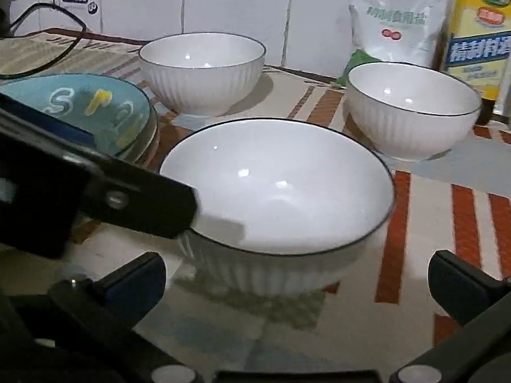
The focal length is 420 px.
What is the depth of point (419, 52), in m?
0.435
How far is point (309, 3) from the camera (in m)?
0.492
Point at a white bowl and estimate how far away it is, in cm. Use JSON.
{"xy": [203, 73], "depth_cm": 32.9}
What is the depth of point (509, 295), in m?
0.082
